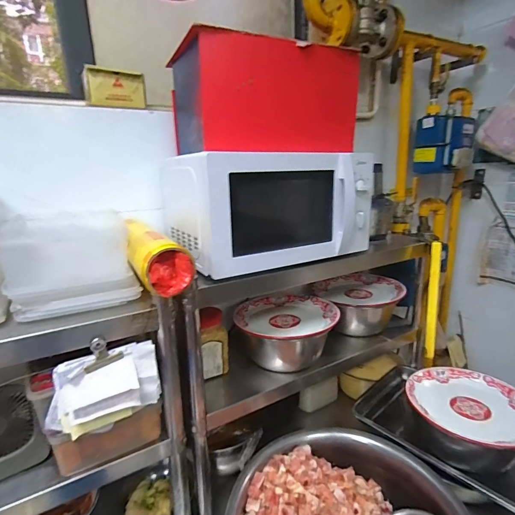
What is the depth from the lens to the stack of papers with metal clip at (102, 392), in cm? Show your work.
Opposite edges: (45, 419), (160, 384)
Real size across the line of sight: about 20.1 cm
Apparent size = sqrt((160 - 45)^2 + (419 - 384)^2) = 120 px
Focal length: about 330 px
Depth = focal length * real size / apparent size = 330 * 20.1 / 120 = 55.3 cm
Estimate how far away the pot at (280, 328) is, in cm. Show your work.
Opposite edges: (233, 320), (339, 320)
Real size across the line of sight: about 30.3 cm
Apparent size = 339 - 233 = 106 px
Depth = focal length * real size / apparent size = 330 * 30.3 / 106 = 94.3 cm
